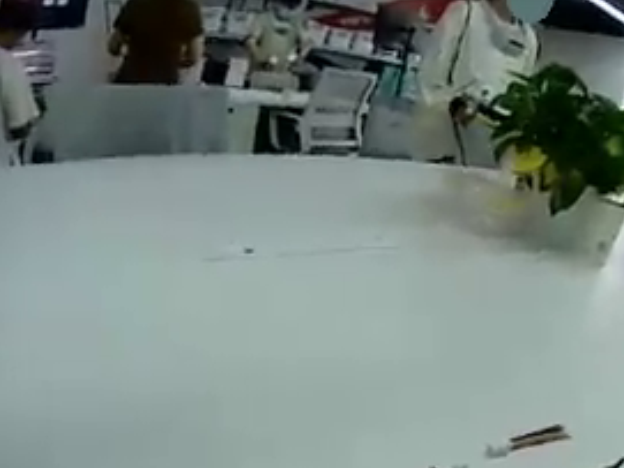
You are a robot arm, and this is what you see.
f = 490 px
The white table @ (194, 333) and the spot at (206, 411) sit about 10.8 cm from each other.
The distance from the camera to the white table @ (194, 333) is 42.8 cm.
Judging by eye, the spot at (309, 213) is 80.6 cm from the camera.
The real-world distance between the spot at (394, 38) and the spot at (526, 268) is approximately 430.8 cm.
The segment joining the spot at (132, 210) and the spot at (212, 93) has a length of 54.8 cm.
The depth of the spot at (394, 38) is 448.2 cm.
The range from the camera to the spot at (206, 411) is 33.0 cm.
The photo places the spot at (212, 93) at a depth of 118.7 cm.
